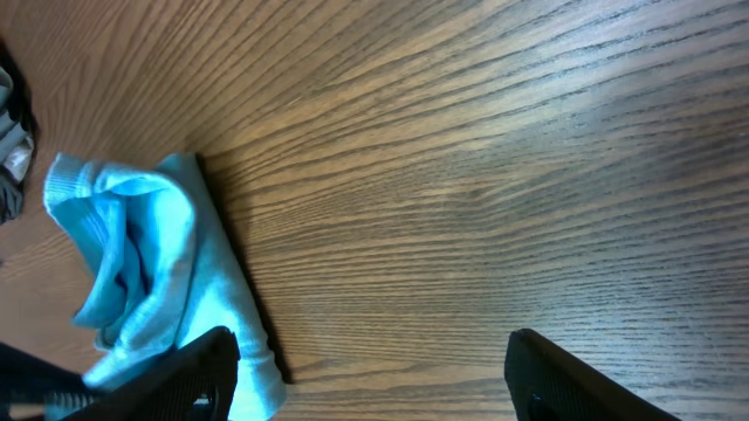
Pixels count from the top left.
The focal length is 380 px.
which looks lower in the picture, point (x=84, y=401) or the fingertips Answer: Point (x=84, y=401) is lower in the picture.
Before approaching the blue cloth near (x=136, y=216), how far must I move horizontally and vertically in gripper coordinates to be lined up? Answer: The in-plane displacement from the gripper axis to the blue cloth near (x=136, y=216) amounts to 16.3 cm left and 4.2 cm down.
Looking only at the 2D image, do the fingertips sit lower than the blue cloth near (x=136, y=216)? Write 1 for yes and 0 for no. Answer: 1.
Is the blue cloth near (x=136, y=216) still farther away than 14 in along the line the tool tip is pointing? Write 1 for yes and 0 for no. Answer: 0
